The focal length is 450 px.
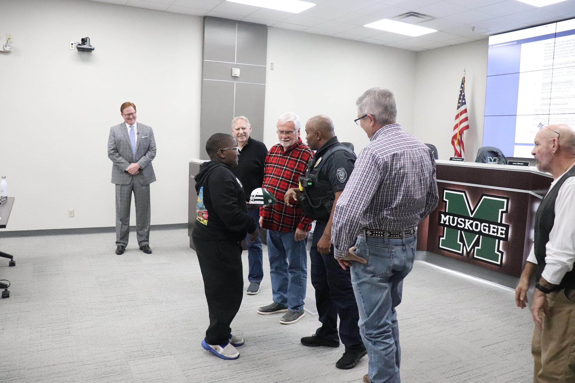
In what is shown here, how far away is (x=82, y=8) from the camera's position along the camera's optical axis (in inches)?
233

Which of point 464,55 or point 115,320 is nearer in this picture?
point 115,320

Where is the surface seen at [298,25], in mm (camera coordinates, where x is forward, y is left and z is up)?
(7176, -174, 2672)

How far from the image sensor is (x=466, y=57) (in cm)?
792

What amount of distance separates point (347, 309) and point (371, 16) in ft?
17.3

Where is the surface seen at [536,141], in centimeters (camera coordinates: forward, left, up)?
(200, -112, 23)

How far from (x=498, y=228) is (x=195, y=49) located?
4.89 m

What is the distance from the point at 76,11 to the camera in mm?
5891

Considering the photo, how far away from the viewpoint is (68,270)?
4.38m

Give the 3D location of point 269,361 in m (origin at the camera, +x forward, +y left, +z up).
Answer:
(2.65, 0.11, -1.01)

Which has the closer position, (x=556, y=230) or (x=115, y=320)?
(x=556, y=230)

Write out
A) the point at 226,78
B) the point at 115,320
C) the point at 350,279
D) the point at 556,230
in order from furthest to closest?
the point at 226,78 → the point at 115,320 → the point at 350,279 → the point at 556,230

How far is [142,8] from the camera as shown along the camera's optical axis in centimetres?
629

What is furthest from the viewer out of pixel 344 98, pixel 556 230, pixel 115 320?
pixel 344 98

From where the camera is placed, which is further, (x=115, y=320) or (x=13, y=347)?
(x=115, y=320)

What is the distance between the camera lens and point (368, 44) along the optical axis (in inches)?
329

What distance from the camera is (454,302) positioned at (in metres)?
3.81

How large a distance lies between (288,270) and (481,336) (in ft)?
4.64

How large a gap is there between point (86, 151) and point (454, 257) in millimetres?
4912

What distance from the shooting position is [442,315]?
11.4 ft

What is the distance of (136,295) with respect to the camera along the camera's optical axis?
147 inches

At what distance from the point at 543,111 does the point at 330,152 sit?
542 centimetres

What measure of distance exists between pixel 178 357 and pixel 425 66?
780 cm
